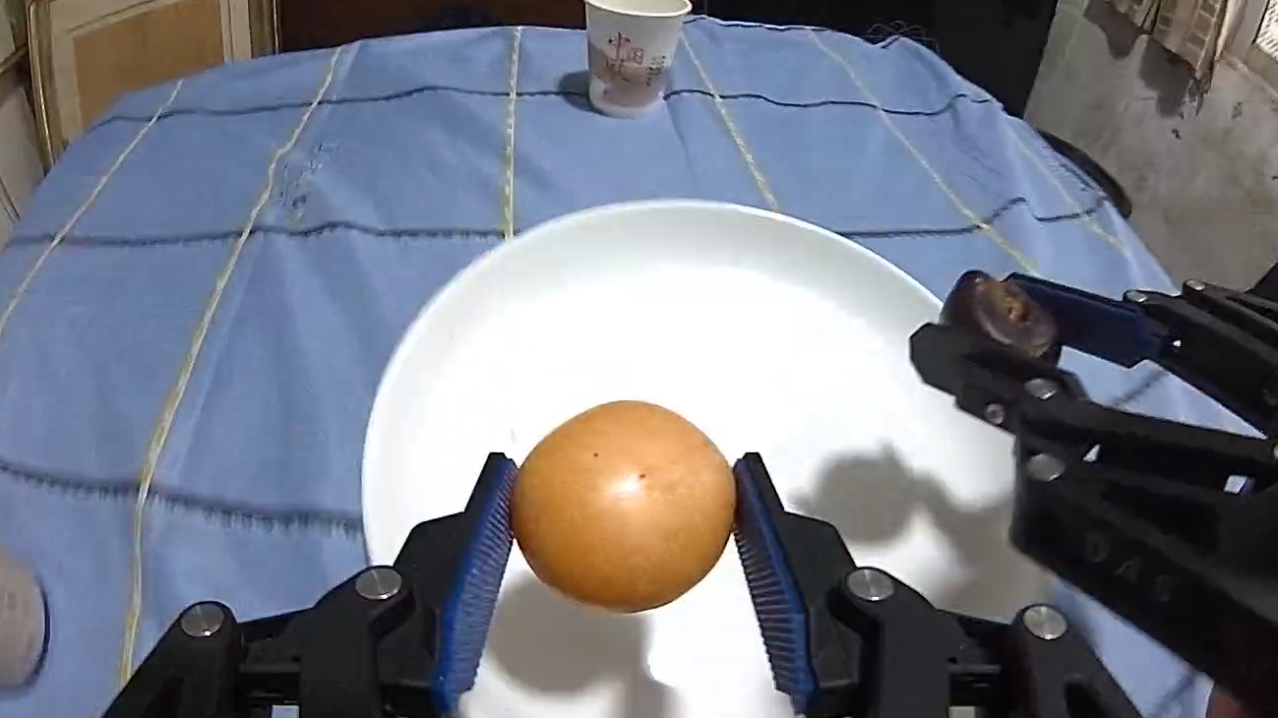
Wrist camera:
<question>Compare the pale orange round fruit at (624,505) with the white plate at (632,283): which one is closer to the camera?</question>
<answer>The pale orange round fruit</answer>
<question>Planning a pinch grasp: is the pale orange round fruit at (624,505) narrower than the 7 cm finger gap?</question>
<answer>Yes</answer>
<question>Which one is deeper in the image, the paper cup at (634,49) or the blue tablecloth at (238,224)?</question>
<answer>The paper cup</answer>
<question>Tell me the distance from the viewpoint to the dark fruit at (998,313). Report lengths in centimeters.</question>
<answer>About 15 cm</answer>
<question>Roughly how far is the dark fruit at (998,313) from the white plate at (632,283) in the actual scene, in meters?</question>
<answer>About 0.16 m</answer>
